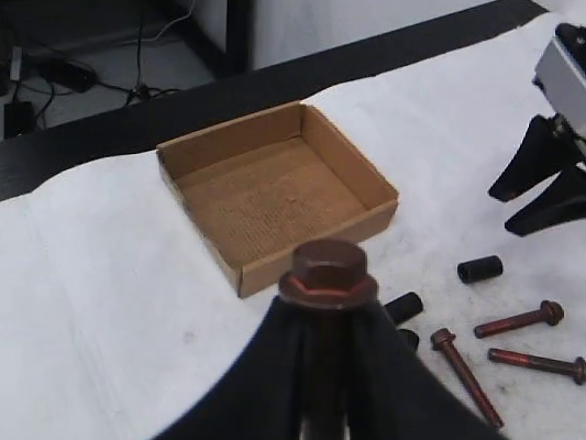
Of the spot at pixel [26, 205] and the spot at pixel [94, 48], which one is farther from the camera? the spot at pixel [94, 48]
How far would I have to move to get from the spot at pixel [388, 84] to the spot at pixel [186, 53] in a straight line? approx. 149.8 centimetres
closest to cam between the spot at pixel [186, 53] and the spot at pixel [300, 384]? the spot at pixel [300, 384]
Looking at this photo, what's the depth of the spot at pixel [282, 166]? approx. 52.4 centimetres
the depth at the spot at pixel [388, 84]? approx. 63.1 centimetres
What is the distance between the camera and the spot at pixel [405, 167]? approx. 54.0 centimetres
